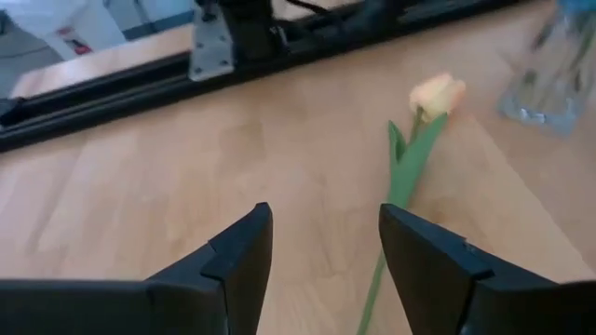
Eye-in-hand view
Operator: Work out how far the cream-yellow tulip at [435, 93] is from the camera's viewpoint. Tell me briefly.
Robot: About 0.246 metres.
Operator: Work out how far the point at [457, 104] is from the camera's viewpoint. Tell me briefly.
Robot: About 0.268 metres.
Operator: Work out how far the point at [494, 143] is from the camera's viewpoint. Tell me briefly.
Robot: About 0.238 metres.
